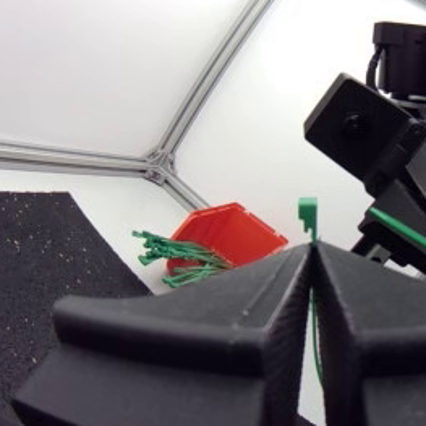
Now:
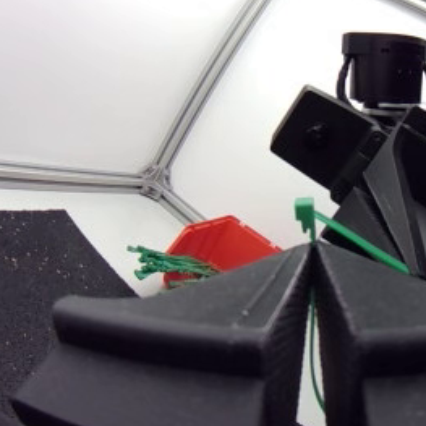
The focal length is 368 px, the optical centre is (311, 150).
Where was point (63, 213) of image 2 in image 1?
[67, 195]
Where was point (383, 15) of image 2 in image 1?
[395, 8]
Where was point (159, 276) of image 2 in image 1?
[163, 262]
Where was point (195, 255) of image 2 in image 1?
[199, 241]
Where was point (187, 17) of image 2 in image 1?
[198, 1]
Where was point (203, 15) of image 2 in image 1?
[214, 0]
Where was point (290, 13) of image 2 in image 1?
[302, 2]
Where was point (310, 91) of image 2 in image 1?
[349, 79]
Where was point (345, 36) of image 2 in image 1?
[377, 25]
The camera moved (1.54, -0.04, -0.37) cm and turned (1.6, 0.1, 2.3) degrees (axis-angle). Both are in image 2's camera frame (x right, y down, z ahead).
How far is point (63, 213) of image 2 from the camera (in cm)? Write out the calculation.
Match in image 1: (67, 195)
Lens distortion: too large to triangulate
Depth by eye: about 54.6 cm
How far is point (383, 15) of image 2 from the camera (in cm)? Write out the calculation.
Match in image 1: (395, 8)
Lens distortion: too large to triangulate
Depth by eye: about 84.2 cm
